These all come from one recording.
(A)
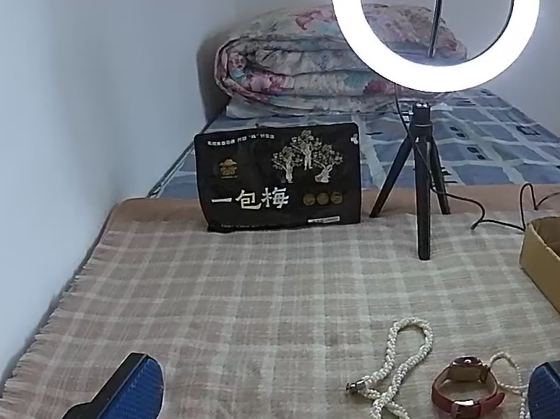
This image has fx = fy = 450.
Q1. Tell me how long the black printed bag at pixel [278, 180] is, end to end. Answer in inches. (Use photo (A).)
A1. It measures roughly 9.3 in.

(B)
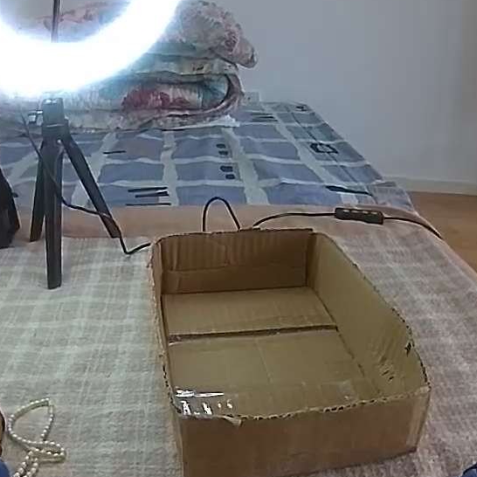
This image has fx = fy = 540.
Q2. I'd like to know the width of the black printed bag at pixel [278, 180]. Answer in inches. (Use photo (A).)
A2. Roughly 5.8 in.

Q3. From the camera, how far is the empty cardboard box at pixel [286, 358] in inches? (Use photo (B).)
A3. The depth is 17.5 in.

